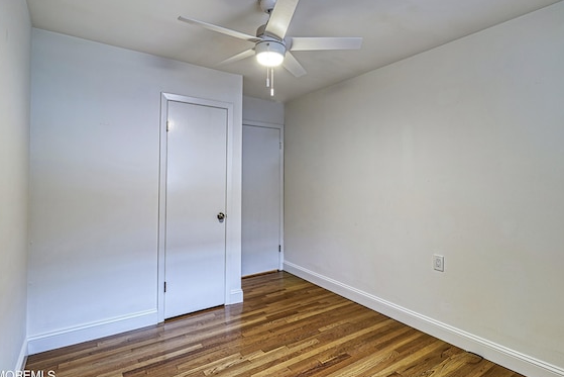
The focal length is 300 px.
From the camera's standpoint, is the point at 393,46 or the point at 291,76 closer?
the point at 393,46

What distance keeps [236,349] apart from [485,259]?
6.59ft

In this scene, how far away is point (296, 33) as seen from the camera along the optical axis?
7.39 ft

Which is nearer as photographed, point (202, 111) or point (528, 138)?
point (528, 138)

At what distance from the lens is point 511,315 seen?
2145mm

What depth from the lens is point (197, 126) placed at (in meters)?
2.94

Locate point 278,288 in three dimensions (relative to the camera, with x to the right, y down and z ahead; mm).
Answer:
(-39, 1214, 3669)

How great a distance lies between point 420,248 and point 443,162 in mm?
781

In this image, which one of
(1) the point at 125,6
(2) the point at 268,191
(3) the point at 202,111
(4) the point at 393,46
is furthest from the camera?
(2) the point at 268,191

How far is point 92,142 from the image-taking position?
2420 millimetres

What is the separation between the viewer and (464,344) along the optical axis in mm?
2384

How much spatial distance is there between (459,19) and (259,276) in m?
3.51

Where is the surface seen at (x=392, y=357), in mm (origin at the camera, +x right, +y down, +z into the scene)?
(829, 1258, 2281)

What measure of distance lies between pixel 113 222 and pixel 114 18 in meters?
1.59

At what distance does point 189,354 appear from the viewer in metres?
2.28

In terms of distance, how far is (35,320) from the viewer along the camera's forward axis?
89.0 inches

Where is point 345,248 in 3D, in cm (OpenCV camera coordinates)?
(72, 67, 342)

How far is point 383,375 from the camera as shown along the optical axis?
207cm

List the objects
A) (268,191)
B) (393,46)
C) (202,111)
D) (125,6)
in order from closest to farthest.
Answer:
1. (125,6)
2. (393,46)
3. (202,111)
4. (268,191)

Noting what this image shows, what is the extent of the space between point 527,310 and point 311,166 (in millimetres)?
2499

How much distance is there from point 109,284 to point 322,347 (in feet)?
6.04

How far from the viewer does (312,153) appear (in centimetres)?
389

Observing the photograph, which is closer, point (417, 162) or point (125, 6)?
point (125, 6)
